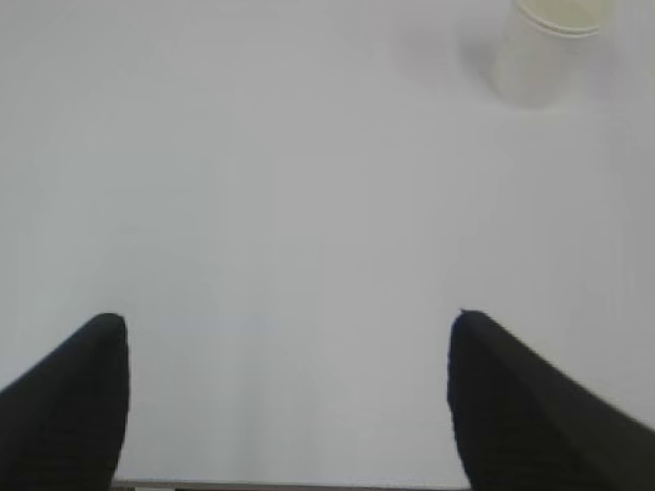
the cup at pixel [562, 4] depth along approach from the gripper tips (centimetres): 37
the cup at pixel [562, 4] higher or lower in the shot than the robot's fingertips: higher
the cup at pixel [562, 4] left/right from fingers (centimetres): right 20
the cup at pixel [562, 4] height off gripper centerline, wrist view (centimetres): up 4
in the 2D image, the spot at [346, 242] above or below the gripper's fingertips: above
